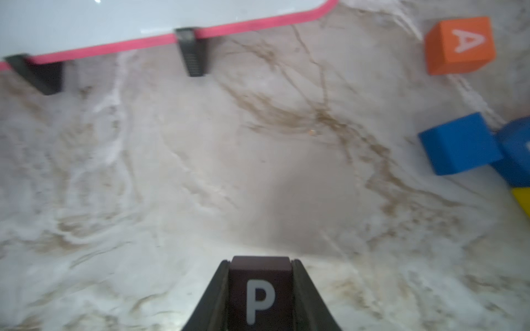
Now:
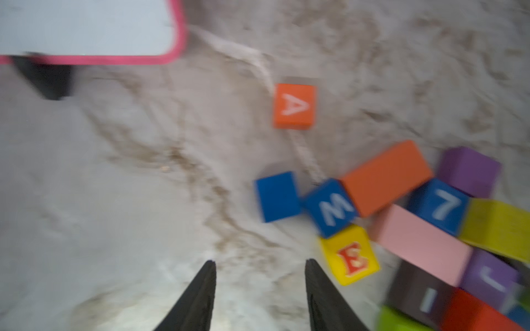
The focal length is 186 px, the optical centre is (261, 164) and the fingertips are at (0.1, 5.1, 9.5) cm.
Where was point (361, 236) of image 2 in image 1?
out of view
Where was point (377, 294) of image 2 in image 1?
out of view
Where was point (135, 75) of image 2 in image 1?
[268, 44]
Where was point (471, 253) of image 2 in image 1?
out of view
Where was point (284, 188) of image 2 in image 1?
[473, 131]
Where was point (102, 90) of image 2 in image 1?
[237, 63]
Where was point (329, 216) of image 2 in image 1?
out of view
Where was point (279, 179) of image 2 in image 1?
[465, 122]
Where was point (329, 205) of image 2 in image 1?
out of view
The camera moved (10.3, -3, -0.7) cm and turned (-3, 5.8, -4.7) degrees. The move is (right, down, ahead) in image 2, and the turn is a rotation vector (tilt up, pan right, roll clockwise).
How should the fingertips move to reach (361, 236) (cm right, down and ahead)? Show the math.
Same point in image 1: out of view, so can't triangulate
Depth ≈ 12.7 cm
Right of the camera ≈ 6.8 cm
Down from the camera ≈ 4.6 cm
From the fingertips = (right, down, depth) - fingertips = (6.8, 4.6, 12.7) - (0.1, 5.1, 9.5) = (6.7, -0.5, 3.2) cm
Between the fingers? no
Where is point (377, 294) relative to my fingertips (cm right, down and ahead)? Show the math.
Same point in image 1: out of view, so can't triangulate
Depth ≈ 14.1 cm
Right of the camera ≈ 8.9 cm
Down from the camera ≈ 9.2 cm
From the fingertips = (right, down, depth) - fingertips = (8.9, 9.2, 14.1) - (0.1, 5.1, 9.5) = (8.8, 4.1, 4.6) cm
Between the fingers? no
